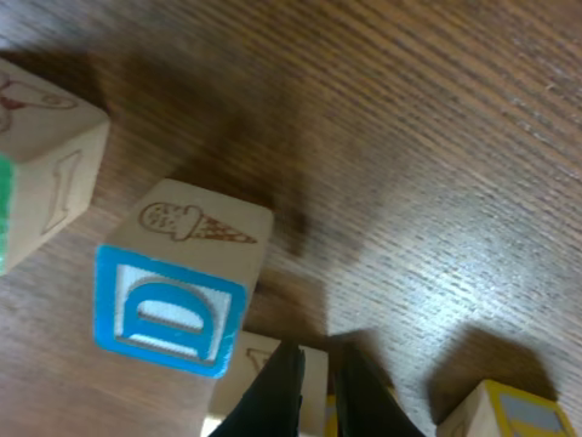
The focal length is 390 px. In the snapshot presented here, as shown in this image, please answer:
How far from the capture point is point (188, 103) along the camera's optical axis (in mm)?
92

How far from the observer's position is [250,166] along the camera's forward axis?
0.10 m

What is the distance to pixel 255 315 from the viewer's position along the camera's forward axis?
0.12 meters

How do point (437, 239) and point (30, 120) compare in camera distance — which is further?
point (437, 239)

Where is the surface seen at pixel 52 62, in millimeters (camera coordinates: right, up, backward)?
(-53, 35, -91)

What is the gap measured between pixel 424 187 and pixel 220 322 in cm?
5.6

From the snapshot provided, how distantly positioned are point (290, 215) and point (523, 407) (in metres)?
0.09

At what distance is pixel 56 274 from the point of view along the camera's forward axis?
0.405 feet

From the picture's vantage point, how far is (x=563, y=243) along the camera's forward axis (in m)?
0.10

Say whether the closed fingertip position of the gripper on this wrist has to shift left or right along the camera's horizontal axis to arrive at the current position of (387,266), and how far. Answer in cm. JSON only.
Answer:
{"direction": "right", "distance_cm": 2.0}

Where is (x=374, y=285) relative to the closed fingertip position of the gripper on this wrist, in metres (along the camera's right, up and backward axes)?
(0.017, 0.016, -0.015)

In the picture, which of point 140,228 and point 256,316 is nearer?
point 140,228

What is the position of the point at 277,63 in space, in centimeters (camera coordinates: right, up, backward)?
(-0.3, 3.3, -8.5)

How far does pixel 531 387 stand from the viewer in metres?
0.12

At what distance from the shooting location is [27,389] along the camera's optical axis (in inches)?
6.08

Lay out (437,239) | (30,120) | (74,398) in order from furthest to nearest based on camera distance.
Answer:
(74,398), (437,239), (30,120)

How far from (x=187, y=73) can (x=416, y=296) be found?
83 millimetres

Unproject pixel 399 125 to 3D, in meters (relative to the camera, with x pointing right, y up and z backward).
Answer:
(0.025, 0.021, -0.088)

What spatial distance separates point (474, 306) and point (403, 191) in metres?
0.04

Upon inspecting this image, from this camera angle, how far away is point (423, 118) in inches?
3.38

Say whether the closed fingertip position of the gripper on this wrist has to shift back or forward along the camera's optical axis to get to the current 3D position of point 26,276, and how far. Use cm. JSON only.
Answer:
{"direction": "forward", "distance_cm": 3.0}

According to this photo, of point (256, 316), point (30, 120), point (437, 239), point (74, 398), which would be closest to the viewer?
point (30, 120)

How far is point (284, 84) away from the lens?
8.6 cm

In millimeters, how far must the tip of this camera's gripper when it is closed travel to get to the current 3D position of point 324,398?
20

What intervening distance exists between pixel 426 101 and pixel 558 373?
9.8cm

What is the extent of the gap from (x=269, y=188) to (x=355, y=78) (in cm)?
3.3

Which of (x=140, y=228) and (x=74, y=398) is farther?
(x=74, y=398)
